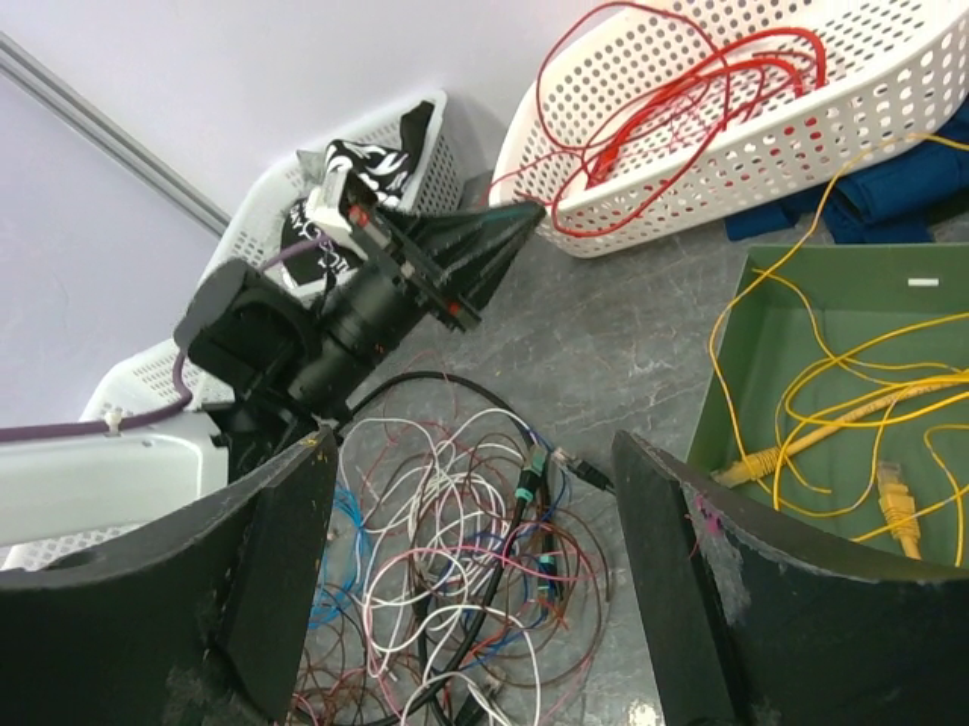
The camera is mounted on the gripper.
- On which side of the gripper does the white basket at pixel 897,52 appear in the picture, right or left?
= right
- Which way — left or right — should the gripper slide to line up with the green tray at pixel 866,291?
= right
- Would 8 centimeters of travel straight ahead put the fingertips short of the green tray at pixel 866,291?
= Yep
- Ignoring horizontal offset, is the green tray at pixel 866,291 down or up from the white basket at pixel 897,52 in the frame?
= down
